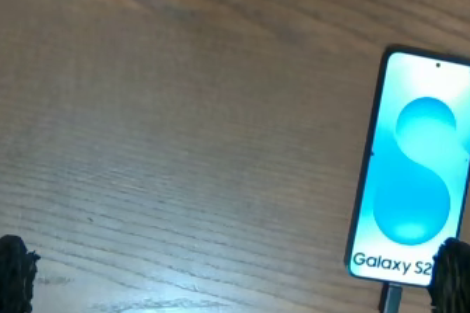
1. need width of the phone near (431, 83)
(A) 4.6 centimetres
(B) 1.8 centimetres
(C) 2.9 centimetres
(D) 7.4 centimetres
D
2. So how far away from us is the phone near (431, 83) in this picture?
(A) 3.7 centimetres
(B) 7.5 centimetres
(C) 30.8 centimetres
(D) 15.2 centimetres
C
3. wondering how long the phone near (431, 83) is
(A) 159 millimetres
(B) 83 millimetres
A
